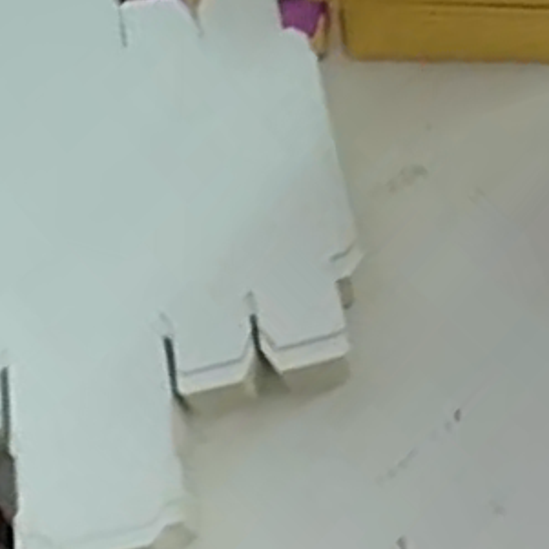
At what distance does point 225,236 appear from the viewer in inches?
14.75

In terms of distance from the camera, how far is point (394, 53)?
16.59 inches

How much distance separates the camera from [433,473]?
0.349 meters

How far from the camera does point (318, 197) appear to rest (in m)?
0.374

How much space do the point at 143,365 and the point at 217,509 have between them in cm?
5.3

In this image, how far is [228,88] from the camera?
0.401m

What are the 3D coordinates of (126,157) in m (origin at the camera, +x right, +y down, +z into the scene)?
(-0.053, -0.042, 0.395)

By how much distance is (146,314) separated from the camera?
14.44 inches

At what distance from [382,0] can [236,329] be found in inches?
5.37

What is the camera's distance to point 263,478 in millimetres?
354

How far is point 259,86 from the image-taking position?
0.399 metres

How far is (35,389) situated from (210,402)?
58mm

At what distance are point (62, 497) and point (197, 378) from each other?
0.056 meters

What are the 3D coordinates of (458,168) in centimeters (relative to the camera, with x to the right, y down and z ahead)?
(6.9, -4.0, 40.3)

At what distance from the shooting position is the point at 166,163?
392mm

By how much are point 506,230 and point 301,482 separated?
11.8 centimetres

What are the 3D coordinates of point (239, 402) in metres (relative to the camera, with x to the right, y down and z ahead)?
(-0.012, 0.044, 0.368)
